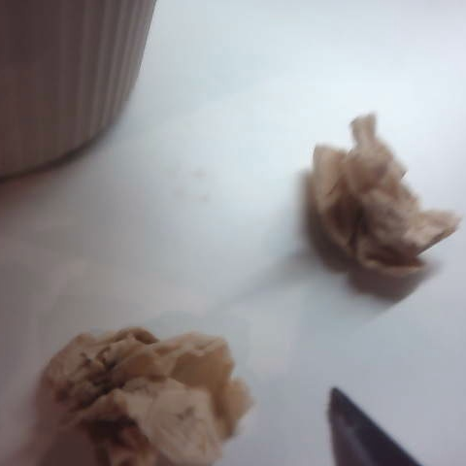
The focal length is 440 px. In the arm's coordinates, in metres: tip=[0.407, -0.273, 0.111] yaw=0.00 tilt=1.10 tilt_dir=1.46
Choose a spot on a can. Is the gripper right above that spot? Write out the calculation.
Can: pixel (8, 77)
Going straight down, the gripper lands at: (139, 432)
Error right in the image ≈ -0.055 m
Error up in the image ≈ 0.096 m
Image right, in the arm's axes = (cos(yaw), sin(yaw)) = (cos(0.00), sin(0.00)) = (1.000, 0.000)
Image up, in the arm's axes = (-sin(yaw), cos(yaw)) = (0.000, 1.000)
Move = error right * image right + error up * image up = -0.055 * (1.000, 0.000) + 0.096 * (0.000, 1.000) = (-0.055, 0.096) m
Target = tip + move = (0.407, -0.273) + (-0.055, 0.096) = (0.352, -0.177) m
Distance to move = sqrt((-0.055)^2 + 0.096^2) = 0.111 m
Lined up (within 0.02 m)? 0.111 >= 0.02, so no
